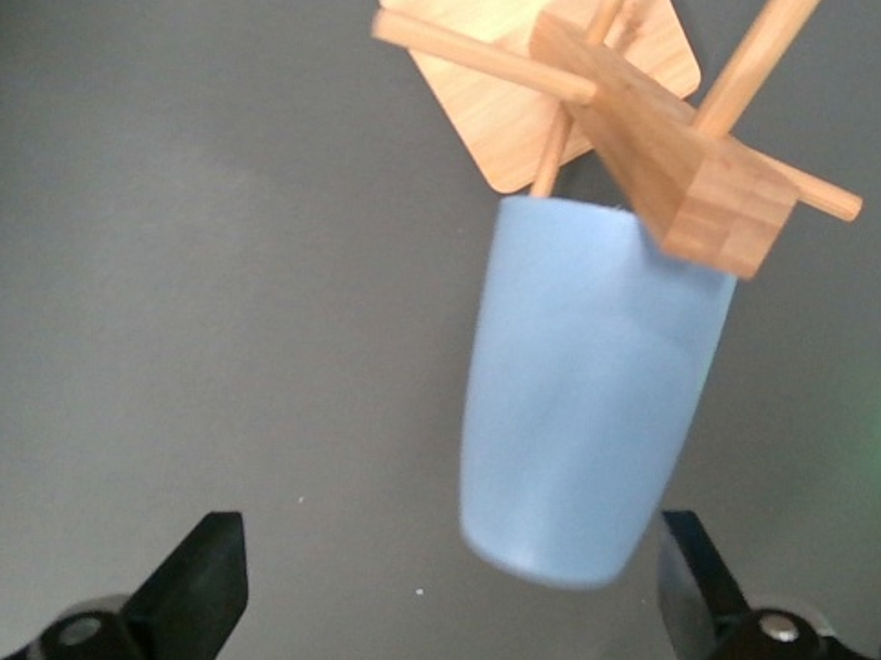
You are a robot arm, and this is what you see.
From the camera, how far is the pale-blue cup? (Unit: inches) 8 inches
Set the gripper width for the pale-blue cup: how wide is it? (Unit: inches) 3 inches
From the image, estimate how long the pale-blue cup really is. (Unit: inches) 4 inches
